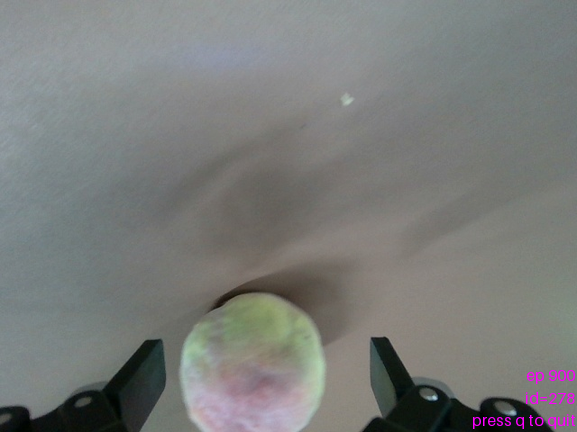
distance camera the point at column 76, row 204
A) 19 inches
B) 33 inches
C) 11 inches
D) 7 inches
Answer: D) 7 inches
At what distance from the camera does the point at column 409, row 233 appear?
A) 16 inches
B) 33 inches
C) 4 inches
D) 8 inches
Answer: D) 8 inches
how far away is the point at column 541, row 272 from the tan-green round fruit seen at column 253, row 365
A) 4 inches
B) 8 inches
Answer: B) 8 inches
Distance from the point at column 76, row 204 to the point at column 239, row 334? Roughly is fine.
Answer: 4 inches
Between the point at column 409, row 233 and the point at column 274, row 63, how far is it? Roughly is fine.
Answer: 5 inches
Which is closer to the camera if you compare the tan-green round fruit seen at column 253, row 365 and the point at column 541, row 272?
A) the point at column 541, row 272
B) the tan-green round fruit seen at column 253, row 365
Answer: B) the tan-green round fruit seen at column 253, row 365
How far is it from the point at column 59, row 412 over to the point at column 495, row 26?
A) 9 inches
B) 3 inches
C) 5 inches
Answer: A) 9 inches
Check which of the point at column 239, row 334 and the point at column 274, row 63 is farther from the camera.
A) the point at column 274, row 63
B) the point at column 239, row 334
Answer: B) the point at column 239, row 334
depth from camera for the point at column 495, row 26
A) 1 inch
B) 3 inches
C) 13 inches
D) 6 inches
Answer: D) 6 inches
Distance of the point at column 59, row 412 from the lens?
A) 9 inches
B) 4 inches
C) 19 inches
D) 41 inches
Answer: B) 4 inches
